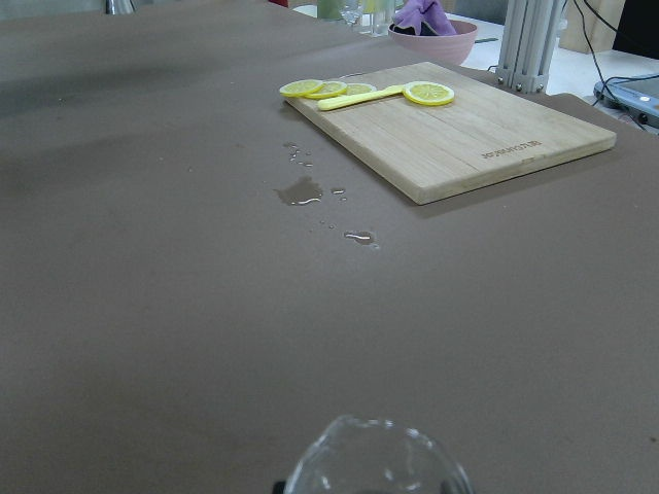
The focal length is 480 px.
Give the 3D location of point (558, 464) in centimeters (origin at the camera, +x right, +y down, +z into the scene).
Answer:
(10.4, 10.0, 21.6)

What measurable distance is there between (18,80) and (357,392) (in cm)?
82.1

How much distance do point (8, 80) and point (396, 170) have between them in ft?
2.368

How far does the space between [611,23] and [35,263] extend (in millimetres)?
1349

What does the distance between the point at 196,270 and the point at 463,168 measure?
0.247 m

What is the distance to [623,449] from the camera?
0.724 ft

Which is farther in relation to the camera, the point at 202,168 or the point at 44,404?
the point at 202,168

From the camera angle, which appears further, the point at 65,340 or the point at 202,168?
the point at 202,168

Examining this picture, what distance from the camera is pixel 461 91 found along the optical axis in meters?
0.599

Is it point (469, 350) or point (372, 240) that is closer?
point (469, 350)

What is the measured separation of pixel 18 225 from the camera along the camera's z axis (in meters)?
0.403

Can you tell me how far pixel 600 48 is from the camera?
1.200 metres

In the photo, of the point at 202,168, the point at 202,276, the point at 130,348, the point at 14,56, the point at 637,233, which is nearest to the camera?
the point at 130,348

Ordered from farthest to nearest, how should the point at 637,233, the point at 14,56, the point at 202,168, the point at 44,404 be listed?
the point at 14,56 > the point at 202,168 > the point at 637,233 > the point at 44,404

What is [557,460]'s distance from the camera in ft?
0.714

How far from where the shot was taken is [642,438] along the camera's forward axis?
0.738 ft

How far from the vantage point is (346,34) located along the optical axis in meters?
0.976

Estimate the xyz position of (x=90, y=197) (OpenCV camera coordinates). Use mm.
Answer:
(-223, -45, 440)

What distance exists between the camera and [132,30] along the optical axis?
1.098 metres

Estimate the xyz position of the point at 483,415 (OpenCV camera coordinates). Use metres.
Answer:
(0.077, 0.085, 0.239)

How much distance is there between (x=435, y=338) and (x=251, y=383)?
0.109 m

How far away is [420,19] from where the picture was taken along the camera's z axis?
1048 mm

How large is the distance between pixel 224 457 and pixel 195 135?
419 mm
